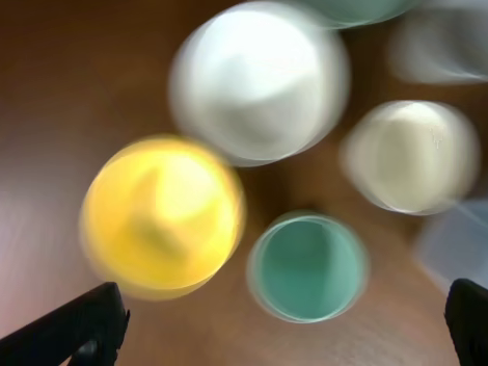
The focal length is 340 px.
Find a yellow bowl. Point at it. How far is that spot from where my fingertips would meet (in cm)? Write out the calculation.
Where the fingertips would meet: at (286, 299), depth ≈ 9.5 cm
Yellow bowl: at (162, 211), depth ≈ 30.7 cm
Forward = object depth - fingertip depth = 30.7 - 9.5 = 21.2 cm
Right of the fingertips ≈ -11.5 cm
Down from the fingertips ≈ -0.5 cm
Distance = sqrt(forward^2 + right^2 + down^2) = sqrt(21.2^2 + (-11.5)^2 + (-0.5)^2) = 24.1 cm
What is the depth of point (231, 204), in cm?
31.0
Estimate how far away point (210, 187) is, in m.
0.308
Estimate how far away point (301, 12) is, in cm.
27.3
